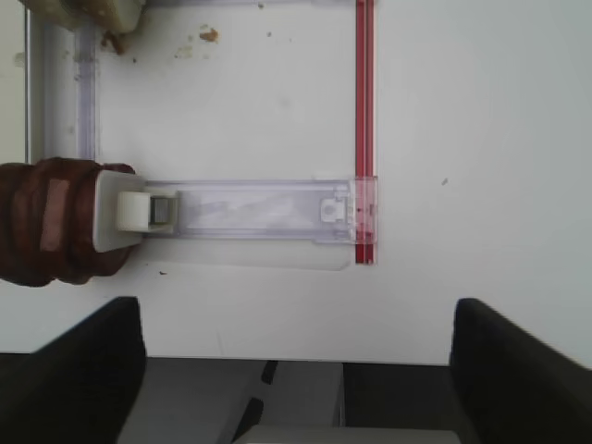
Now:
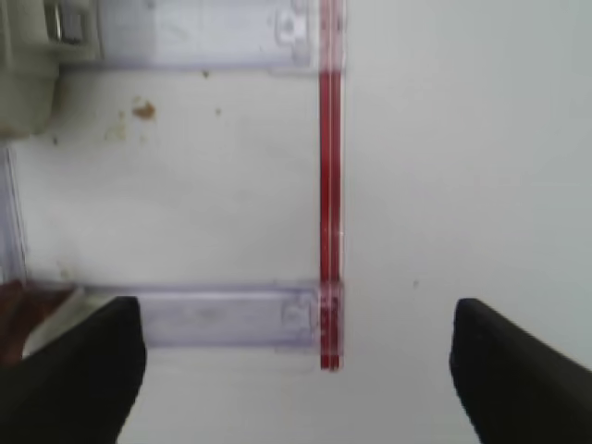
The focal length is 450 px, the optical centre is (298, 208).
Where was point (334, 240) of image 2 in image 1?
[366, 142]
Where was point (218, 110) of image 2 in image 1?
[270, 33]
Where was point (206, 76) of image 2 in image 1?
[262, 7]
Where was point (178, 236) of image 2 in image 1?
[230, 140]
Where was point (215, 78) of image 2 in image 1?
[270, 9]
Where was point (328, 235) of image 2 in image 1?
[361, 137]
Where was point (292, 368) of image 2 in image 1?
[329, 266]
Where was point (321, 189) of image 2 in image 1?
[354, 96]
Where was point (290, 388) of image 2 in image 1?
[328, 286]
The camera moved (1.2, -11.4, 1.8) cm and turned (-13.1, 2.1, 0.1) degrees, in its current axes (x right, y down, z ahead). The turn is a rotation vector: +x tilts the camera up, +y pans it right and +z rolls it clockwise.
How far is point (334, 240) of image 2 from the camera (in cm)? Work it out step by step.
Same point in image 1: (366, 142)
Lens distortion: small
Corrected for the turn = (366, 142) rotated by (13.1, -2.1, -0.1) degrees = (353, 32)
Parallax in y = 32 - 240 = -208 px
Pixels from centre = 32 - 208 = -176 px
Depth = (focal length * move down - pixels from centre * move ahead) / parallax = (450 * (-11.4) - (-176) * 1.8) / (-208) = (-5130 - (-316.8)) / (-208) = -4813.2 / (-208) = 23.1 cm
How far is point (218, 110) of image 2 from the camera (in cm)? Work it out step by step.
Same point in image 1: (270, 33)
Lens distortion: small
Corrected for the turn = (270, 33) rotated by (13.1, -2.1, -0.1) degrees = (248, -100)
Parallax in y = -100 - 110 = -210 px
Pixels from centre = -100 - 208 = -308 px
Depth = (focal length * move down - pixels from centre * move ahead) / parallax = (450 * (-11.4) - (-308) * 1.8) / (-210) = (-5130 - (-554.4)) / (-210) = -4575.6 / (-210) = 21.8 cm
